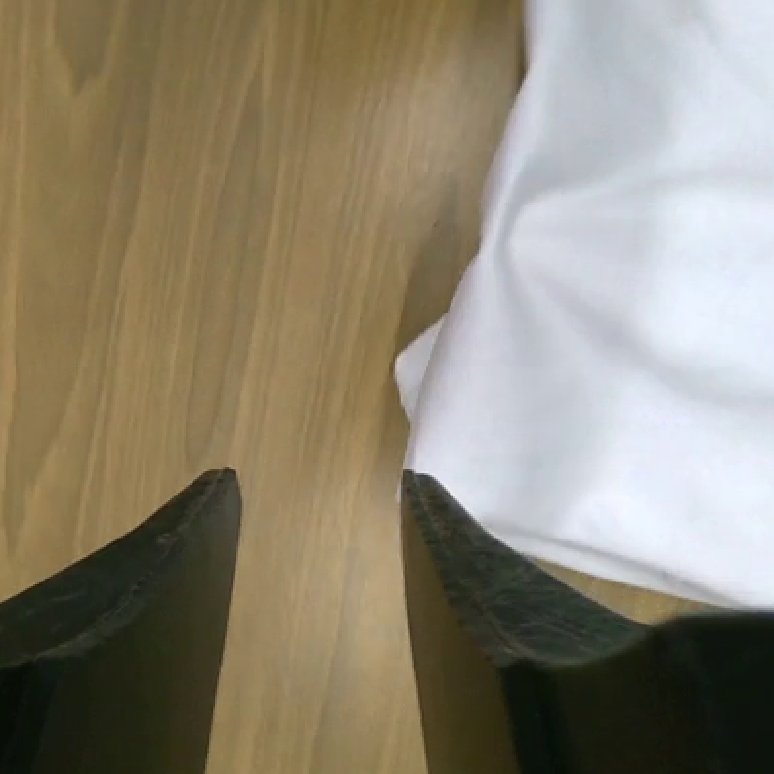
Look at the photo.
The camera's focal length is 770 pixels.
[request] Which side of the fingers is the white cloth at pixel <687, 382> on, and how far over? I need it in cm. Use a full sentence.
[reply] Relative to the jaws, the side-to-side position of the white cloth at pixel <687, 382> is 11.2 cm to the right.
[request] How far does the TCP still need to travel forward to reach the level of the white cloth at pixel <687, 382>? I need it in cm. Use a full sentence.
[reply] Projected onto the approach axis, the distance from the fingertips to the white cloth at pixel <687, 382> comes to 7.3 cm.
